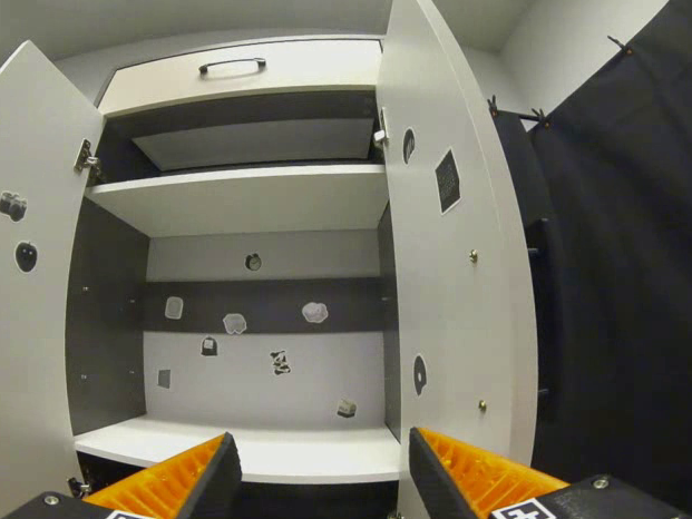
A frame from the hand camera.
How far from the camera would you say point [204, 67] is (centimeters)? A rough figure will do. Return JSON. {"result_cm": 49}
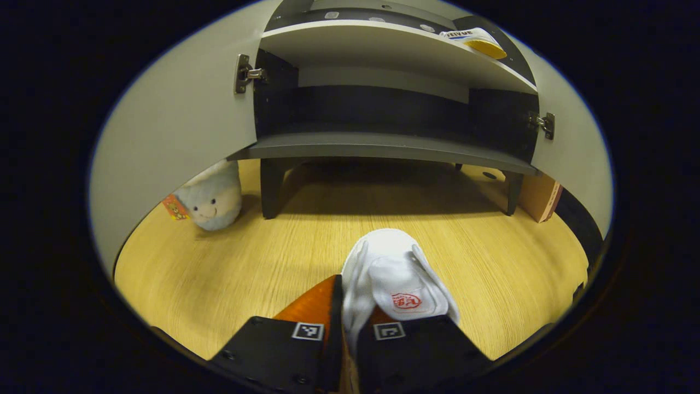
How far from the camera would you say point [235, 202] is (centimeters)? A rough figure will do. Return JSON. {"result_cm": 23}
